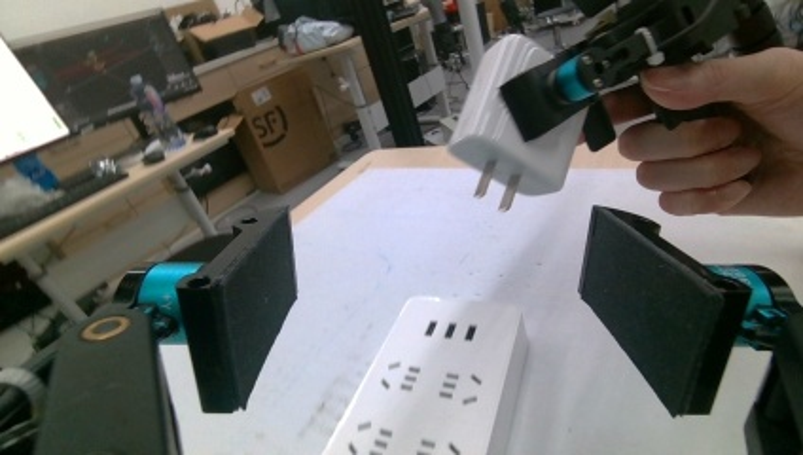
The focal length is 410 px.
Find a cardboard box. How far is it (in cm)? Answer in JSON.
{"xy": [283, 141], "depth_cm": 258.1}
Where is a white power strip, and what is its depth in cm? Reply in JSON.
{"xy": [432, 402], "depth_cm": 22.9}
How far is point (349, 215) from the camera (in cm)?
52.8
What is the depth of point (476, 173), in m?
0.525
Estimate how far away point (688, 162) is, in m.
0.200
